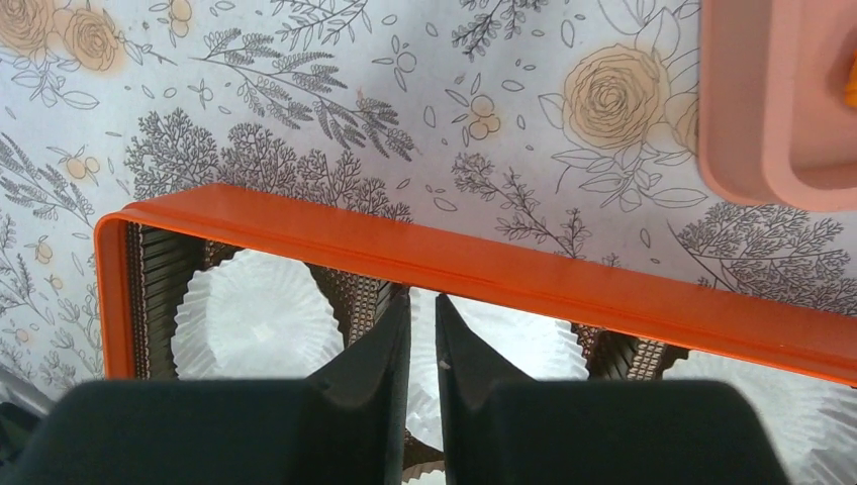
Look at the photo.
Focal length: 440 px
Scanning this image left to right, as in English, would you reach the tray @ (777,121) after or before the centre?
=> after
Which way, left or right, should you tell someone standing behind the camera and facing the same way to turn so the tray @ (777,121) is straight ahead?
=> right
